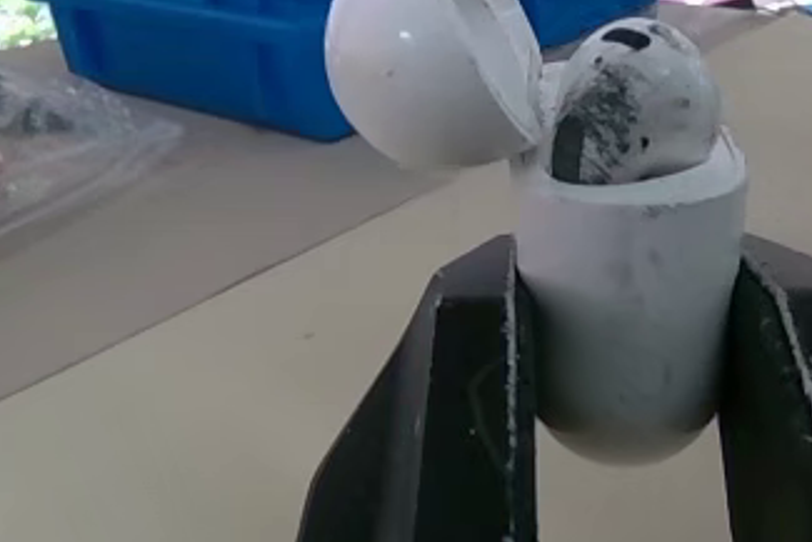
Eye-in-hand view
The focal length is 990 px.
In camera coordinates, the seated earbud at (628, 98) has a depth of 3.1 inches.
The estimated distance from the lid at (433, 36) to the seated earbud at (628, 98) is 0.6 inches.
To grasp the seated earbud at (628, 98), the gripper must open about 0.5 inches.
